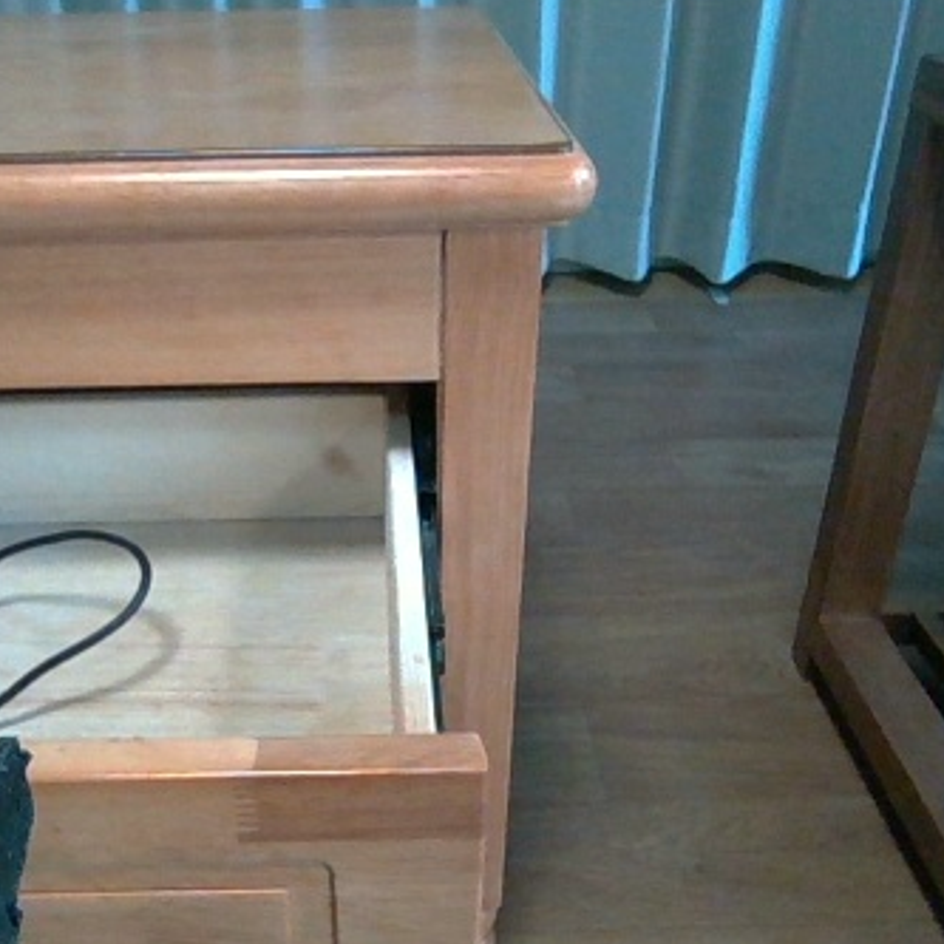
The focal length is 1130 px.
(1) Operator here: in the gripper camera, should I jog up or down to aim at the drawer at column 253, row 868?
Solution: down
